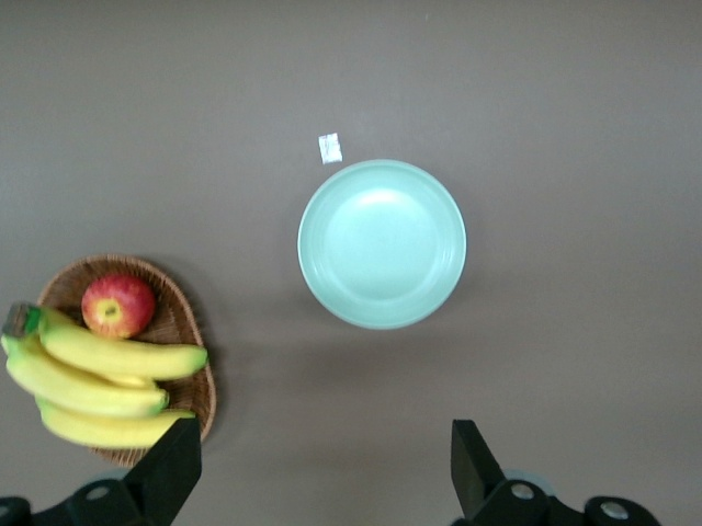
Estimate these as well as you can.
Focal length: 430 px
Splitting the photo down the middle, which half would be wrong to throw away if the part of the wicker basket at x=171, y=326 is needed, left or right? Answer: Left
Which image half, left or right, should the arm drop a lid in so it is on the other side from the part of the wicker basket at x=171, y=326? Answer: Right
